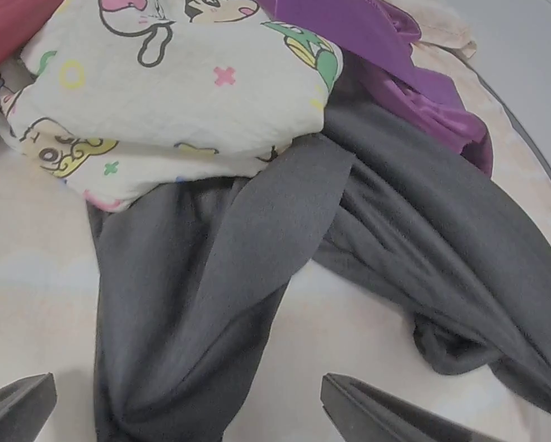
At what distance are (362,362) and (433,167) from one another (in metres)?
0.105

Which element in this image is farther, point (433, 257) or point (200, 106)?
point (433, 257)

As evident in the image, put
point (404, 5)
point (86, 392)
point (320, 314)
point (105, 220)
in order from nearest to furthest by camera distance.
1. point (86, 392)
2. point (105, 220)
3. point (320, 314)
4. point (404, 5)

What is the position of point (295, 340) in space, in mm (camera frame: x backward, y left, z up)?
(-122, -10, -51)

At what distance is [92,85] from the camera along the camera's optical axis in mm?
86

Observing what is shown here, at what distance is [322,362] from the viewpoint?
12.1 cm

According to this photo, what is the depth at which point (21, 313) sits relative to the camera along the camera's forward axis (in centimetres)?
8.0

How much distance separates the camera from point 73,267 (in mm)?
98

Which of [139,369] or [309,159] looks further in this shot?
[309,159]

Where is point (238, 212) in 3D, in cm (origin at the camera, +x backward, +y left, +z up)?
(-11.1, 1.4, 0.3)

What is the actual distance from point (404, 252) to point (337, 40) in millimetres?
113

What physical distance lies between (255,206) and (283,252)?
0.066 ft

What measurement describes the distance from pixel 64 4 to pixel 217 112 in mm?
97

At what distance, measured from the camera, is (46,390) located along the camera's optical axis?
0.063 meters

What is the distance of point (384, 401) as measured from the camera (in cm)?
7.4

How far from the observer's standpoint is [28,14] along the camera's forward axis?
0.084 metres

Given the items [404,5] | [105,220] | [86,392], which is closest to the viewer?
[86,392]

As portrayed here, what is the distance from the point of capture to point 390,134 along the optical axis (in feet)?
0.518

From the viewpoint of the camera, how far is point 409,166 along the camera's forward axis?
0.153m

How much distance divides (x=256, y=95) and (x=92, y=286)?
0.318 ft

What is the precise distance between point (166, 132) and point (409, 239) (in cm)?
12.8

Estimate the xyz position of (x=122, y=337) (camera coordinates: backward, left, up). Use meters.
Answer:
(-0.085, 0.050, -0.040)

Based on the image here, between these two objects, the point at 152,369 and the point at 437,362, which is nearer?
the point at 152,369
